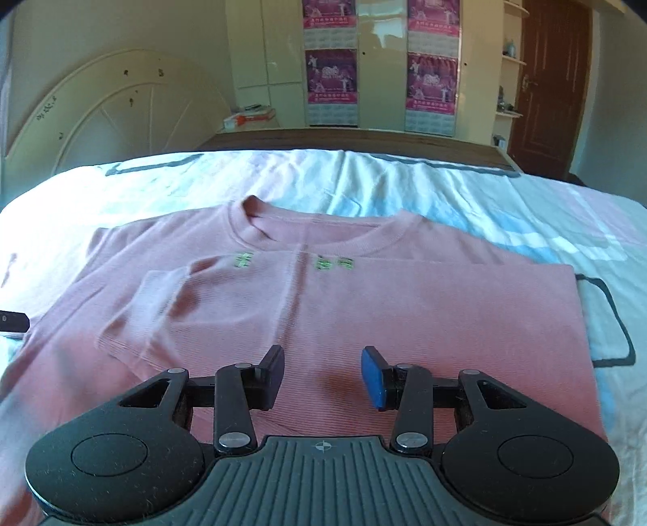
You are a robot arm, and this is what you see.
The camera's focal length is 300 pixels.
depth at the point at x=173, y=259 (centimeters): 26.5
viewer distance to the light blue bedsheet at pixel x=465, y=189 (centimeters): 34.4
distance from the light blue bedsheet at pixel x=465, y=189 to the point at x=557, y=297 (centimeters): 19.6
the point at x=464, y=381 depth (from camera) (centimeters): 7.9
the point at x=136, y=378 distance to camera (centimeters): 17.3
